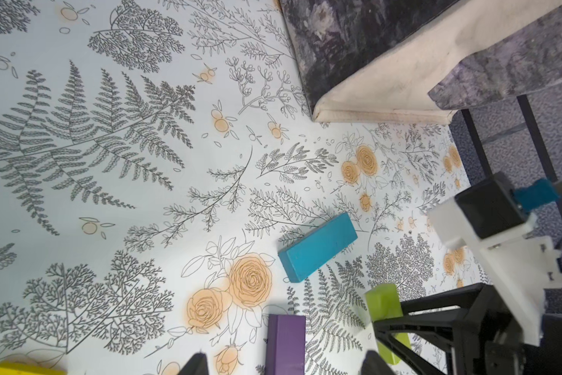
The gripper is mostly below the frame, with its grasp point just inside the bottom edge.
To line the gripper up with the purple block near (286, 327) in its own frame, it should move 0.5 centimetres to the right and 7.9 centimetres down.
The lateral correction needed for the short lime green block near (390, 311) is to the right.
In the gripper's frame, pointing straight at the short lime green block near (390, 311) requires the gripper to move down.
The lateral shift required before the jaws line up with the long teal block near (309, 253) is 2.6 centimetres to the right.
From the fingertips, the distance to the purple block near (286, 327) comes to 11.6 centimetres.
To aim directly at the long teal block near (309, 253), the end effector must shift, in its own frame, down.
